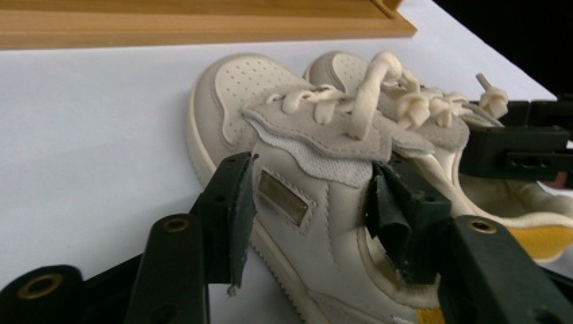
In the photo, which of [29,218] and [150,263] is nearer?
[150,263]

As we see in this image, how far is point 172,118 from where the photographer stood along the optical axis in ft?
0.529

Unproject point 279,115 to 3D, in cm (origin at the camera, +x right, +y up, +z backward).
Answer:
(-0.3, 1.5, -9.7)

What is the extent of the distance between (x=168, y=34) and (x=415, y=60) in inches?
9.70

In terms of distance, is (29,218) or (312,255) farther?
(29,218)

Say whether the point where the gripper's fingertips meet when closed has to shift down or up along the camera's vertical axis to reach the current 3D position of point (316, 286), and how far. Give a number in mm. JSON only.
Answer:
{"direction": "down", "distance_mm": 31}

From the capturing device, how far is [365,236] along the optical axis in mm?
83

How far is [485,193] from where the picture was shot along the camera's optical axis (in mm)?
134

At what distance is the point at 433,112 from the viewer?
4.49 inches

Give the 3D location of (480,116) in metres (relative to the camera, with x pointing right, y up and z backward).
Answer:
(0.087, 0.020, -0.131)

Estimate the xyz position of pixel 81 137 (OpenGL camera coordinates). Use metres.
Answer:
(-0.096, 0.012, -0.137)

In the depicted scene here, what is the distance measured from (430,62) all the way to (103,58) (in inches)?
12.06

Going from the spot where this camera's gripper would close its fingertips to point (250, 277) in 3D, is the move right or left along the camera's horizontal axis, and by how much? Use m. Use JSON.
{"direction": "left", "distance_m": 0.025}

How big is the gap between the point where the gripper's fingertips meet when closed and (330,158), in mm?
27

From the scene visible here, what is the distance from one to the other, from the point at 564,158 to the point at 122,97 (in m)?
0.198

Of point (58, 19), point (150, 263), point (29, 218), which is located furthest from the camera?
point (58, 19)

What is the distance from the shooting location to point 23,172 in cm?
12.0

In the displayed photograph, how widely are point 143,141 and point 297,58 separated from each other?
14.0cm

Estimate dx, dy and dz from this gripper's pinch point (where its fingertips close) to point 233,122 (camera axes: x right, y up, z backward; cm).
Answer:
(-3.1, 2.3, -0.4)

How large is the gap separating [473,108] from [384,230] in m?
0.093

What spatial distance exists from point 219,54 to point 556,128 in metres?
0.188

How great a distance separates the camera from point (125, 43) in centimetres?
17.8

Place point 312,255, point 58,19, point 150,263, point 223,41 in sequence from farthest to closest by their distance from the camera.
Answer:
point 223,41, point 58,19, point 312,255, point 150,263

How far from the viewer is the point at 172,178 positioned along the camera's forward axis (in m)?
0.141

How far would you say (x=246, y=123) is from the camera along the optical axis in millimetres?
106

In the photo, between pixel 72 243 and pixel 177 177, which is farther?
pixel 177 177

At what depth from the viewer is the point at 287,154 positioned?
9.2cm
